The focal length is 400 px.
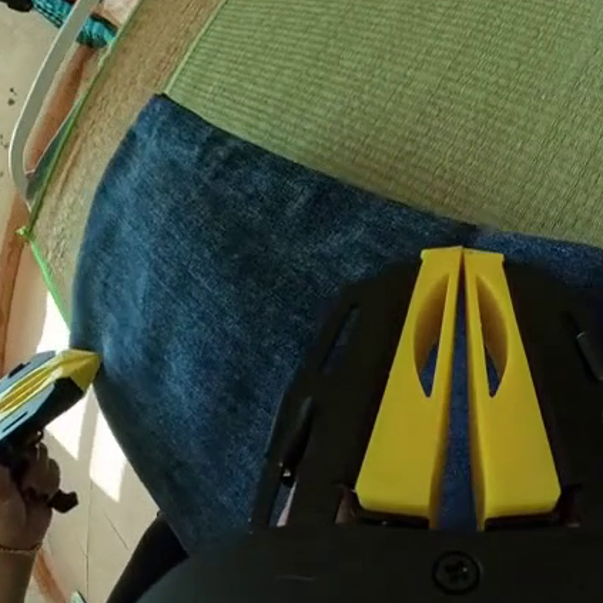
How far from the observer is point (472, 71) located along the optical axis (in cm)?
23.6

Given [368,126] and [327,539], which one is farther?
[368,126]

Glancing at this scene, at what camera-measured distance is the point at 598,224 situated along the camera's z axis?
0.181m

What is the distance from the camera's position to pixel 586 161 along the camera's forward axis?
186mm

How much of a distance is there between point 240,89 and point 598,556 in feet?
1.446

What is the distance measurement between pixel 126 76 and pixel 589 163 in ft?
2.133

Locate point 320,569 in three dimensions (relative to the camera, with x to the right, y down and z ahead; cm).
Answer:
(0.0, 3.8, 5.2)

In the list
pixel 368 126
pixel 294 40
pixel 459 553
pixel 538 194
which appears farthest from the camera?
pixel 294 40

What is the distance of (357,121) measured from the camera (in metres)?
0.293

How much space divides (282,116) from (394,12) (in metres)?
0.133

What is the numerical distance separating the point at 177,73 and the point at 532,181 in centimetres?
45.3

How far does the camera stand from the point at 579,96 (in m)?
0.188

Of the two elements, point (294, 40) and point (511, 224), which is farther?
point (294, 40)

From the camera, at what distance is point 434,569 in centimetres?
4.7

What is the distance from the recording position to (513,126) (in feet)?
0.710

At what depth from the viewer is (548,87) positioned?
0.202 m

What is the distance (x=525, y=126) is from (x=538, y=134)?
1.1 cm

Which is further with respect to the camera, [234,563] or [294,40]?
[294,40]

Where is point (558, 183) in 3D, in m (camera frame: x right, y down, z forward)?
(0.150, -0.072, 0.198)

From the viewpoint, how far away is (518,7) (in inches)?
8.44

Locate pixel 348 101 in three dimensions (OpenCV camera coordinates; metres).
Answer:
(0.030, -0.160, 0.301)

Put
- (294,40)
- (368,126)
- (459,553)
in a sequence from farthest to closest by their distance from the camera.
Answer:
(294,40)
(368,126)
(459,553)

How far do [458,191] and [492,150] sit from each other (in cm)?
3.6
